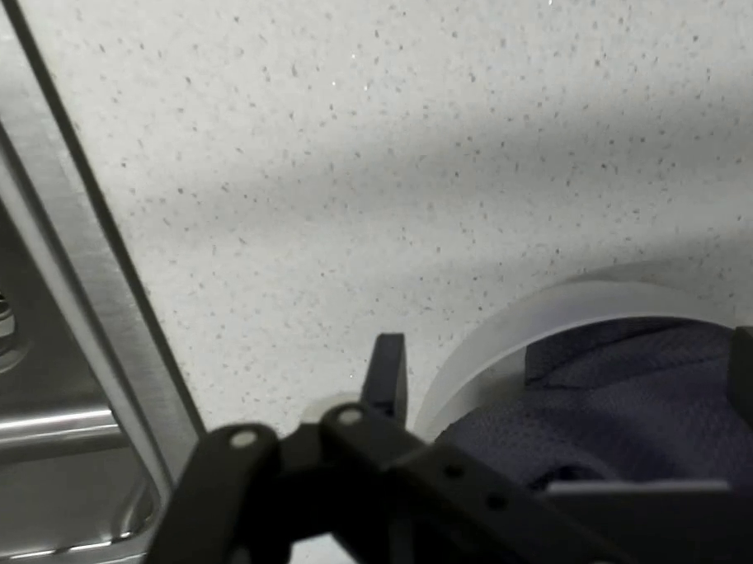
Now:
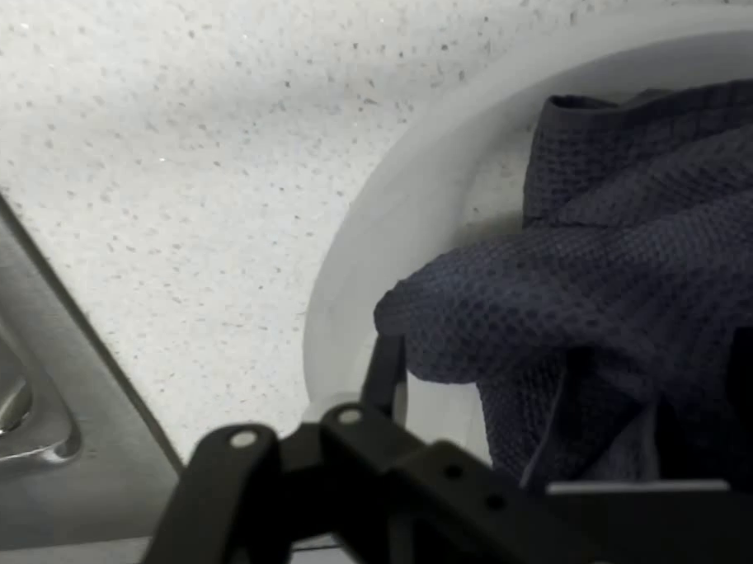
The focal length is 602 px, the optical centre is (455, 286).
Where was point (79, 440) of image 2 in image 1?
hidden
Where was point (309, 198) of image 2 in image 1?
hidden
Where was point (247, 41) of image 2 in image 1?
[356, 278]
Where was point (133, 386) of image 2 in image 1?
hidden
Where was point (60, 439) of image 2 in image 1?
hidden
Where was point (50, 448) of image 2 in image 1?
hidden
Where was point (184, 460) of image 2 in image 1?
hidden
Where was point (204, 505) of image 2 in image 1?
on the gripper
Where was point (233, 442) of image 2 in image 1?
on the gripper
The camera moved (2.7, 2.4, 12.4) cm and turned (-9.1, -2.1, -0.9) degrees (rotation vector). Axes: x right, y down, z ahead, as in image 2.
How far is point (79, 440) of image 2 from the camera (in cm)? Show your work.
Match in image 1: hidden, so can't triangulate
Depth ≈ 31.9 cm
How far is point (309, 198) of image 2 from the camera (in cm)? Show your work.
Match in image 1: hidden, so can't triangulate
Depth ≈ 23.4 cm
